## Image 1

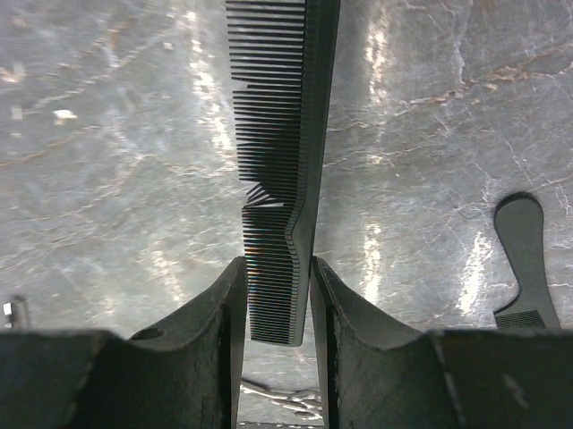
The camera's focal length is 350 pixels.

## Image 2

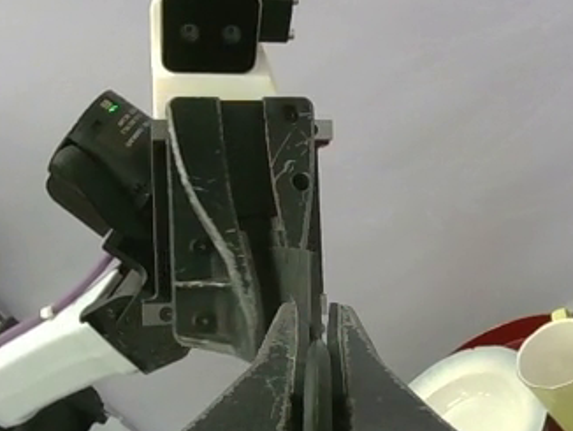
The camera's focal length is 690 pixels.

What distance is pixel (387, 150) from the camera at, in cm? 78.9
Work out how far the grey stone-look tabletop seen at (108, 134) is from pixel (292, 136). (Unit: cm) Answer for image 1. 10.6
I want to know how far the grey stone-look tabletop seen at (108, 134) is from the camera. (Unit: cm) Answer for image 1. 16.4
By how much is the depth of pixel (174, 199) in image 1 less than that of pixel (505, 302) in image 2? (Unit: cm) 68.5
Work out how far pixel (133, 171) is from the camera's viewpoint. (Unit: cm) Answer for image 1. 17.7
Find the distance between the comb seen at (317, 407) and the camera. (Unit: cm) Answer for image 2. 9.1
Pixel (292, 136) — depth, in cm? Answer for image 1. 10.3
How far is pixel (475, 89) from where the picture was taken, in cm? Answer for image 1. 13.6
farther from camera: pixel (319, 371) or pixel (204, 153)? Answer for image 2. pixel (204, 153)
